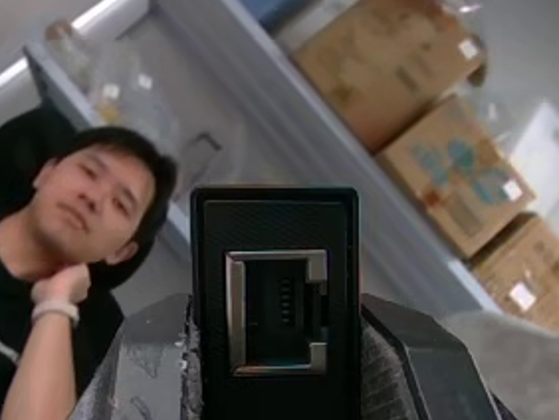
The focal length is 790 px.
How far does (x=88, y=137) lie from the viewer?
1165 millimetres

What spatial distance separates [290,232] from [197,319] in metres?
0.01

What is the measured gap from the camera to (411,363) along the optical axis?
0.258ft

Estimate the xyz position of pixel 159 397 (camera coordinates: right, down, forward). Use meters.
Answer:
(-0.011, 0.018, 0.072)

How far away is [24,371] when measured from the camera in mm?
989

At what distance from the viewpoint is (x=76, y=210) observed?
110.2 cm

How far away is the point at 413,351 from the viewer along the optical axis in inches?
3.19

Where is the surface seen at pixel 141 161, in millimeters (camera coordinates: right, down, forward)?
(-207, -72, 1165)

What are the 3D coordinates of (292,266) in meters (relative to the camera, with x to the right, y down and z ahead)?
(0.001, 0.007, 0.095)

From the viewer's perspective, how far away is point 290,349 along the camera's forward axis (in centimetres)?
9.4

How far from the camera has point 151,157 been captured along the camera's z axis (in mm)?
1181

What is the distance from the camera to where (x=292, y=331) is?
94mm

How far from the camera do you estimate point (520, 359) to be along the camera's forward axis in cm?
107.4
